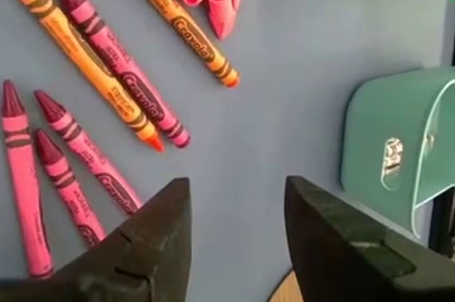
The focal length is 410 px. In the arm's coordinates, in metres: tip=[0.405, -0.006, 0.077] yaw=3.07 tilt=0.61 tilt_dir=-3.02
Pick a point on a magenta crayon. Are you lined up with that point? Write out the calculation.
Magenta crayon: pixel (15, 118)
Going straight down, the gripper lands at: (112, 128)
Offset right in the image ≈ -0.040 m
Offset up in the image ≈ 0.012 m
Image right, in the arm's axes = (cos(yaw), sin(yaw)) = (cos(3.07), sin(3.07)) = (-0.997, 0.072)
Image up, in the arm's axes = (-sin(yaw), cos(yaw)) = (-0.072, -0.997)
Move = offset right × image right + offset up × image up = -0.040 × (-0.997, 0.072) + 0.012 × (-0.072, -0.997) = (0.039, -0.015) m
Goal = tip + move = (0.405, -0.006) + (0.039, -0.015) = (0.444, -0.021) m
Length of the move = √(0.039² + (-0.015)²) = 0.042 m
Lined up (within 0.02 m)? 0.042 ≥ 0.02, so no
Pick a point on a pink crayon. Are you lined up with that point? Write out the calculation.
Pink crayon: pixel (80, 8)
Going straight down, the gripper lands at: (112, 128)
Offset right in the image ≈ -0.014 m
Offset up in the image ≈ 0.050 m
Image right, in the arm's axes = (cos(yaw), sin(yaw)) = (cos(3.07), sin(3.07)) = (-0.997, 0.072)
Image up, in the arm's axes = (-sin(yaw), cos(yaw)) = (-0.072, -0.997)
Move = offset right × image right + offset up × image up = -0.014 × (-0.997, 0.072) + 0.050 × (-0.072, -0.997) = (0.010, -0.051) m
Goal = tip + move = (0.405, -0.006) + (0.010, -0.051) = (0.415, -0.057) m
Length of the move = √(0.010² + (-0.051)²) = 0.052 m
Lined up (within 0.02 m)? 0.052 ≥ 0.02, so no
